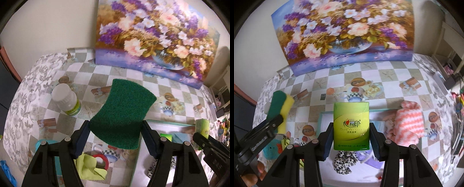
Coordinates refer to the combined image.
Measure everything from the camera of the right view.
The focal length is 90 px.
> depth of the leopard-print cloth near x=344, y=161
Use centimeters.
16.6 cm
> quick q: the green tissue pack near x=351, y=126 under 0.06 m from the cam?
nope
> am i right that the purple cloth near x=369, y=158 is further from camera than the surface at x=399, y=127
yep
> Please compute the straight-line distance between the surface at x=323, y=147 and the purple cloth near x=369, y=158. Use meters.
0.177 m
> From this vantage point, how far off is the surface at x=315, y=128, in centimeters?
26.6 cm
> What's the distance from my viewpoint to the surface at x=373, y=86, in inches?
11.5 in
